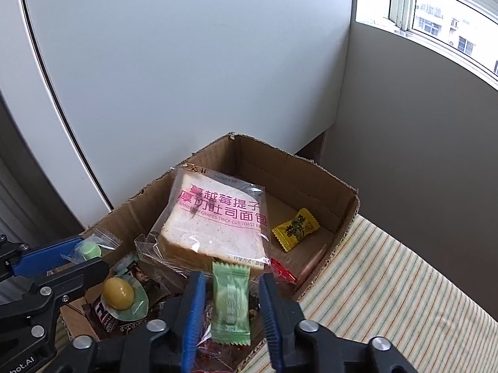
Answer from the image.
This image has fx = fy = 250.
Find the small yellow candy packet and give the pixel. (296, 229)
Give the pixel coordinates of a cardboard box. (331, 189)
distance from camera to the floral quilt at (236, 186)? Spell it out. no floral quilt in this image
